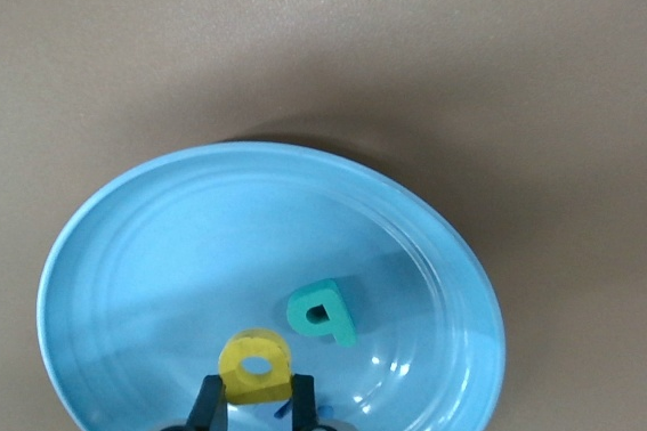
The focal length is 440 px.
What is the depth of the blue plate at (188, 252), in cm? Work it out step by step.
Actual size ≈ 18.1 cm
Edges: (39, 291), (498, 307)
Apparent size = √((498 − 39)² + (307 − 291)²) = 459 px
Depth = focal length × actual size / apparent size = 440 × 18.1 / 459 = 17.4 cm
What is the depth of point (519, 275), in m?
0.188
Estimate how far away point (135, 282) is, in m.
0.199
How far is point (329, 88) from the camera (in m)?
0.164
